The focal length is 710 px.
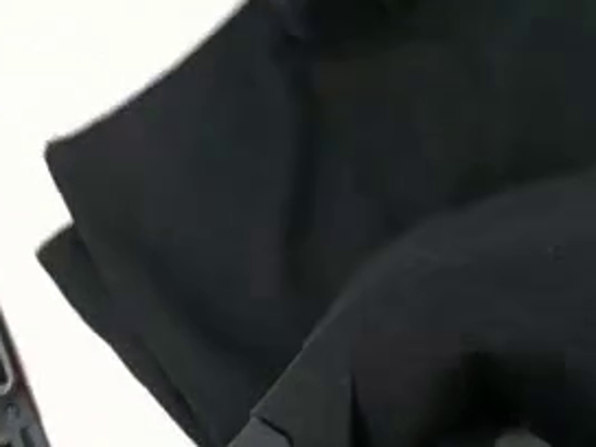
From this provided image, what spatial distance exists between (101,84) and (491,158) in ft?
0.633

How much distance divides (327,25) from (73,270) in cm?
16.2

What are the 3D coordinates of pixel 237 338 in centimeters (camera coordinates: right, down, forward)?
(-2.5, 4.8, 29.8)

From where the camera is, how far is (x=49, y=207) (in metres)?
0.358

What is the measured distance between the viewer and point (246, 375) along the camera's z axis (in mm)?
293

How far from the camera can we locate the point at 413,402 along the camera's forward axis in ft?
0.256

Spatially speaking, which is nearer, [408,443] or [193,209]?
[408,443]

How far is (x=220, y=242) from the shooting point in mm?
305

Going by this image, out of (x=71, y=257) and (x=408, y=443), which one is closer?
(x=408, y=443)

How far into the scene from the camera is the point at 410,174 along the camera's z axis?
283 mm

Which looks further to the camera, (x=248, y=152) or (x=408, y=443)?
(x=248, y=152)

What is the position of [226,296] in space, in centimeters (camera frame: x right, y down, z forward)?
(-3.0, 3.1, 30.2)

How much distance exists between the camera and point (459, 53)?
0.279 metres

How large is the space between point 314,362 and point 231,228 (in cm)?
21.6

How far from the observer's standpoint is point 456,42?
0.916 ft

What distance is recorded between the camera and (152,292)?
312mm

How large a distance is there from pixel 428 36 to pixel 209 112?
9.9 centimetres

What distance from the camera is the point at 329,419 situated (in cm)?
7.4

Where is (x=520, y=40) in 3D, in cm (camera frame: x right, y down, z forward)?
(8.4, -6.9, 27.0)

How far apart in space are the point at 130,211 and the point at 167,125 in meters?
0.042

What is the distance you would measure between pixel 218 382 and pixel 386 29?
0.161 metres
